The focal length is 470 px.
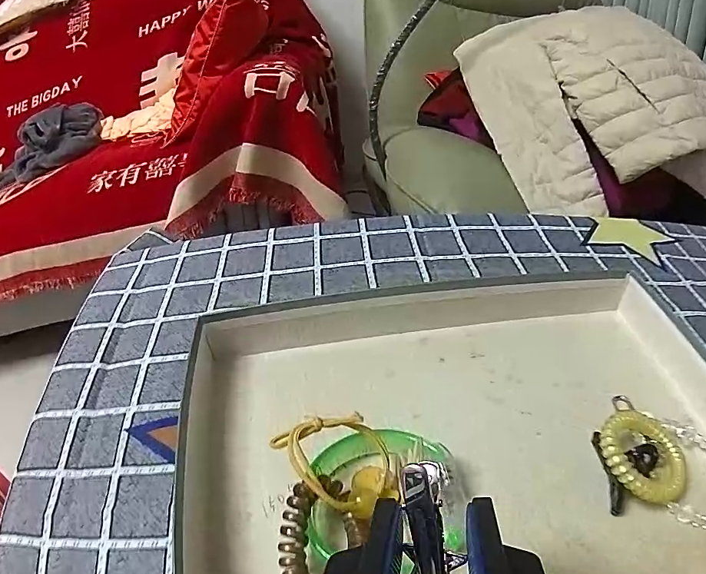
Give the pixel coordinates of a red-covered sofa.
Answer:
(47,135)

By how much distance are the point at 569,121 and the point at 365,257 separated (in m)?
0.440

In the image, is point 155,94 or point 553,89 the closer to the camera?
point 553,89

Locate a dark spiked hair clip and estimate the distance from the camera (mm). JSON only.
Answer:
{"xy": [431, 558], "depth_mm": 106}

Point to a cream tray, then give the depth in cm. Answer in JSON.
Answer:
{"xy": [431, 343], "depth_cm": 28.5}

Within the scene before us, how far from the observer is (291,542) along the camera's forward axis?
0.166 m

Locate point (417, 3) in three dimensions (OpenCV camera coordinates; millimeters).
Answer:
(123, -727, 1041)

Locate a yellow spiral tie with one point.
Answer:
(642, 469)

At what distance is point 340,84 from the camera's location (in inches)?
59.89

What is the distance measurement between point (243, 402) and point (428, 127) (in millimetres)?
814

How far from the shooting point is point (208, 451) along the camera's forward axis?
22.0 centimetres

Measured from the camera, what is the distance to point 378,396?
0.824 feet

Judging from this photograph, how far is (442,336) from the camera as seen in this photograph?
0.950 ft

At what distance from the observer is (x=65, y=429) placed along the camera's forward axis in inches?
9.50

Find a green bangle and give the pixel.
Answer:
(354, 458)

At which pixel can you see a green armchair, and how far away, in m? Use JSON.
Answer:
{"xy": [477, 20], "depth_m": 1.086}

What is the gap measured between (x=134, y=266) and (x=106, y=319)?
0.074m

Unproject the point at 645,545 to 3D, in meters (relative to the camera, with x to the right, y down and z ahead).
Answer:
(0.133, 0.114, 0.163)

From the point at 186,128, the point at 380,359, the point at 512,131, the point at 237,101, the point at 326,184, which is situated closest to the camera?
the point at 380,359

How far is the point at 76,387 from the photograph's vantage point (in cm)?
26.9

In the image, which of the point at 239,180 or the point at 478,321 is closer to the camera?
the point at 478,321

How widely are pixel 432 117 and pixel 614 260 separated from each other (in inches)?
24.94

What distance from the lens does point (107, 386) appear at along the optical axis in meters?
0.273
